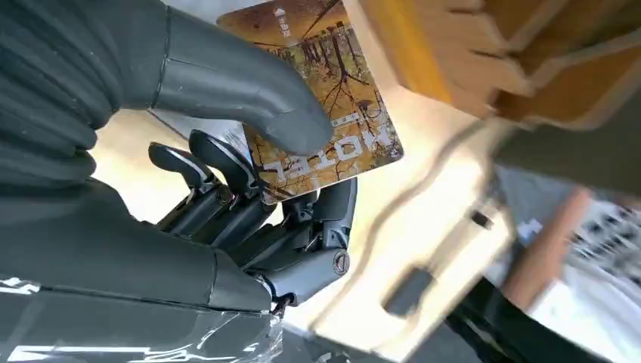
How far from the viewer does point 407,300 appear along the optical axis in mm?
428
